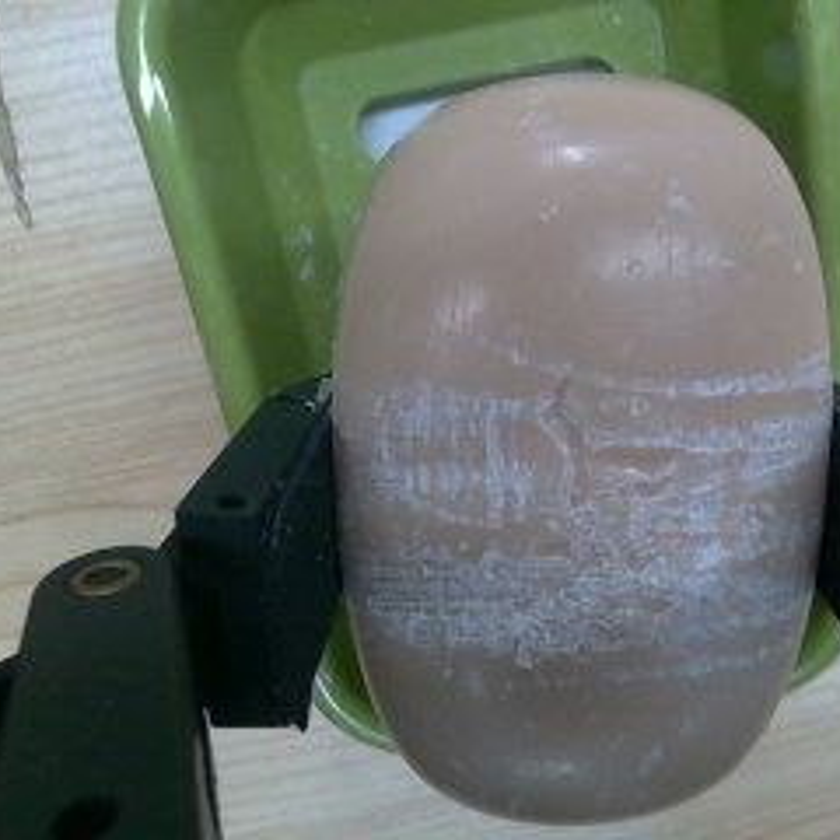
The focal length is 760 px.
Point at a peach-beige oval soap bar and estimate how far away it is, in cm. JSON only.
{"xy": [582, 407], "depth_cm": 6.8}
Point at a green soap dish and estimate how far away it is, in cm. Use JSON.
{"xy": [271, 82], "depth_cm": 11.8}
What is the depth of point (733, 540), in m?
0.073
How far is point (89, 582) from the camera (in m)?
0.067
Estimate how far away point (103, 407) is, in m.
0.146
